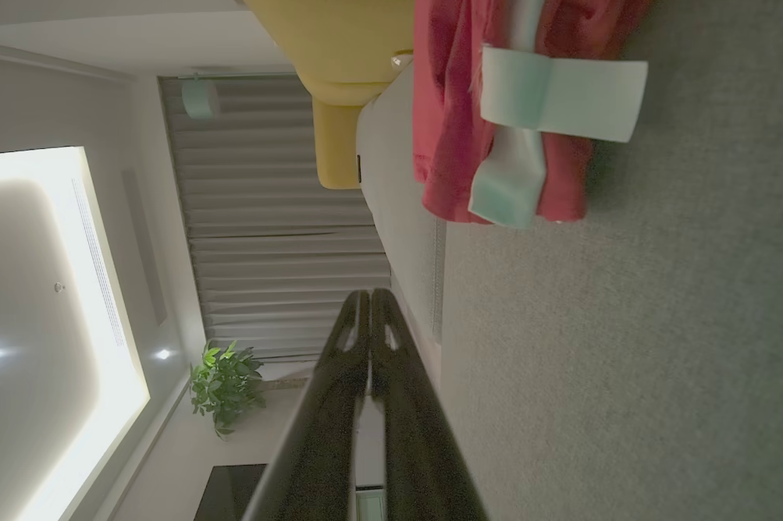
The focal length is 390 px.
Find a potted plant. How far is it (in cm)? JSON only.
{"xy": [226, 377], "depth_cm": 344.1}
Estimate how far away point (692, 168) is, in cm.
12.1
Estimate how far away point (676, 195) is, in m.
0.127
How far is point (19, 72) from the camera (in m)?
2.233
